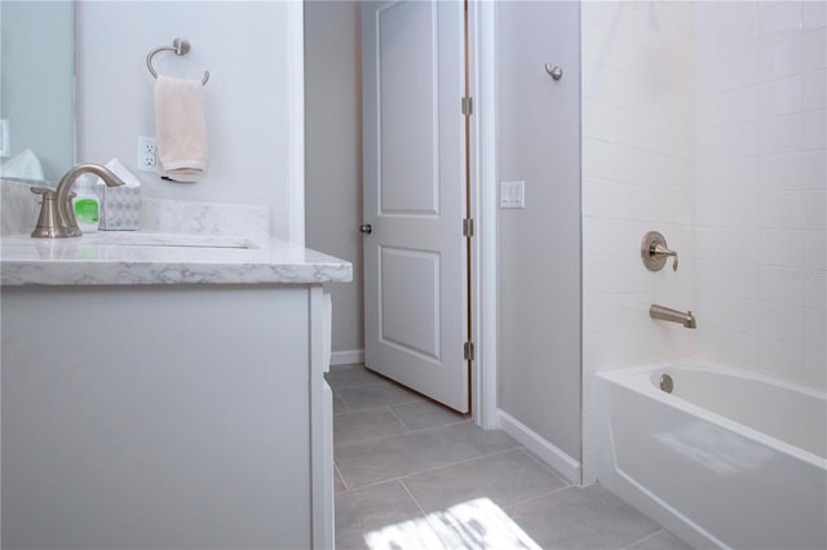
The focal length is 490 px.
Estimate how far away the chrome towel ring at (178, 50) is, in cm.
156.8
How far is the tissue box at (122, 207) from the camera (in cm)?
145.6
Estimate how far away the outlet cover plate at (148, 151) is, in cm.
157.8
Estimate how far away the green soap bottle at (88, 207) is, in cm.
144.4
